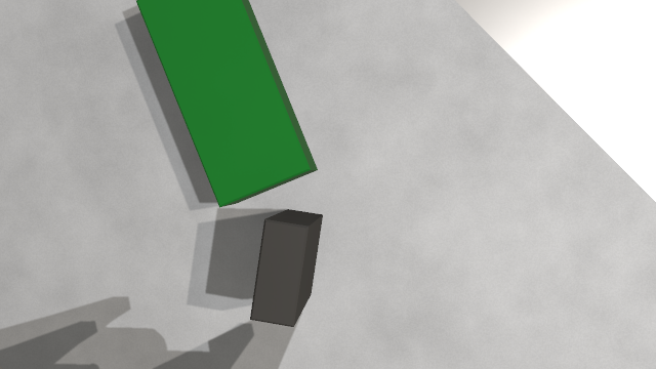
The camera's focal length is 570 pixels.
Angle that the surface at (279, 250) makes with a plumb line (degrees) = 90
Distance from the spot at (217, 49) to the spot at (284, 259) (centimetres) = 9.9
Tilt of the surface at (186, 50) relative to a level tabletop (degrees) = 0
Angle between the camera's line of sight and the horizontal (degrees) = 85
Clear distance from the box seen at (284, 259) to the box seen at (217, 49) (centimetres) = 1.2
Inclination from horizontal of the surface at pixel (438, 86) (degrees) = 0
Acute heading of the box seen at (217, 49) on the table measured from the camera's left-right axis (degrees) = 68
